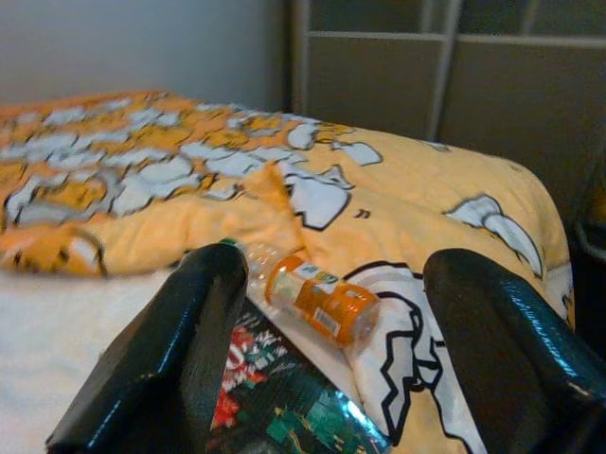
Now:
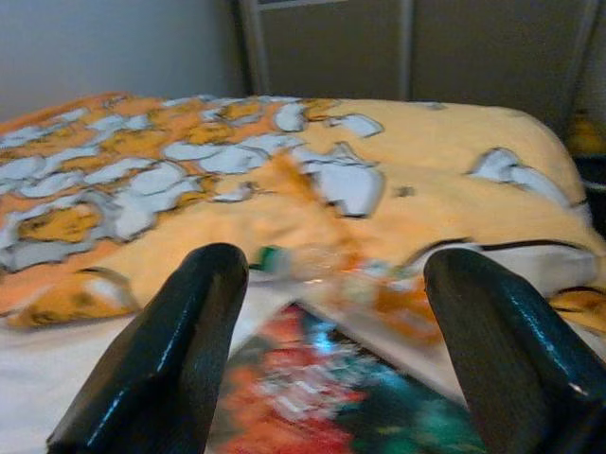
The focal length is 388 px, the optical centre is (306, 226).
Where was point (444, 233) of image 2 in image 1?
[386, 255]
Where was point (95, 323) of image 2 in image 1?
[66, 278]
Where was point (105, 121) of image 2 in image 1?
[142, 114]
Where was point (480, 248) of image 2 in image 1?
[413, 274]
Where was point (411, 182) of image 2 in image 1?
[374, 207]
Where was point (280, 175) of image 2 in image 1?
[267, 183]
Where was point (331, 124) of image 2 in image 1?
[333, 148]
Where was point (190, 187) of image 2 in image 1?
[190, 182]
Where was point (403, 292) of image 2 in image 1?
[320, 294]
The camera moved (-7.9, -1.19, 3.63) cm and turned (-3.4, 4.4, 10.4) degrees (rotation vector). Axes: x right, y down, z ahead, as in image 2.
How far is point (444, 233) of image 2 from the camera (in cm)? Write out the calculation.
Match in image 1: (386, 255)
Lens distortion: small
Corrected for the turn = (386, 255) rotated by (3.4, -4.4, -10.4) degrees = (357, 220)
Shift in x = 357 - 444 = -87 px
Pixels from centre = 357 - 306 = 51 px
Depth = (focal length · move right - pixels from centre · move ahead) / shift = (388 · (-7.9) - 51 · 3.63) / (-87) = (-3065.2 - 185.13) / (-87) = -3250.33 / (-87) = 37.4 cm
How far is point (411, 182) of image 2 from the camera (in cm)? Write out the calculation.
Match in image 1: (374, 207)
Lens distortion: small
Corrected for the turn = (374, 207) rotated by (3.4, -4.4, -10.4) degrees = (337, 175)
Shift in x = 337 - 411 = -74 px
Pixels from centre = 337 - 306 = 31 px
Depth = (focal length · move right - pixels from centre · move ahead) / shift = (388 · (-7.9) - 31 · 3.63) / (-74) = (-3065.2 - 112.53) / (-74) = -3177.73 / (-74) = 42.9 cm
